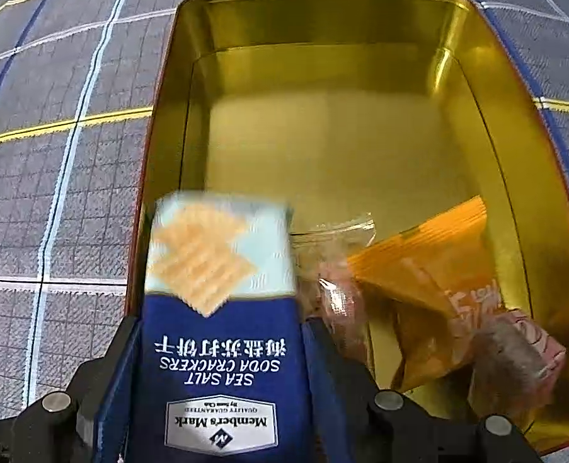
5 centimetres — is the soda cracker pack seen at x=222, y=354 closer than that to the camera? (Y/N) N
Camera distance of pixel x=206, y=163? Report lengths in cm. 20.0 centimetres
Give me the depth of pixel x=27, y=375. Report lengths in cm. 15.6 centimetres
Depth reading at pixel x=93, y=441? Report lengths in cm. 6.2 centimetres
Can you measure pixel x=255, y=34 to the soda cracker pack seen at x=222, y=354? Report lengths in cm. 19.5 centimetres
